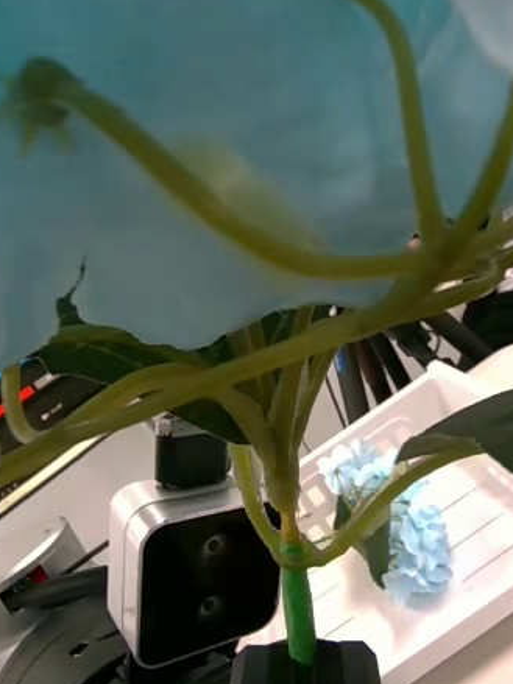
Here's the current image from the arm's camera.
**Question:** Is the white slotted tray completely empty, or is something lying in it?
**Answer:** It is not empty, as pale blue flowers are lying in it.

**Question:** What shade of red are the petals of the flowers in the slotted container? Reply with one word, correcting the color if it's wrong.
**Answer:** Blue

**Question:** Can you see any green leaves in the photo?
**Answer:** Yes, there are dark green leaves in view.

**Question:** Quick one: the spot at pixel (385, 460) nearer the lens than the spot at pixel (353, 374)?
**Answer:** yes

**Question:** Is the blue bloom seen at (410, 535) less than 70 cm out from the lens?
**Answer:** yes

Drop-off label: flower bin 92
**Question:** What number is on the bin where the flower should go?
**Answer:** The flower should go in bin 92.

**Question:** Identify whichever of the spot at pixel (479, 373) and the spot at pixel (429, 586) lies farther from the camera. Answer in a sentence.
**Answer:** The spot at pixel (479, 373) lies farther out.

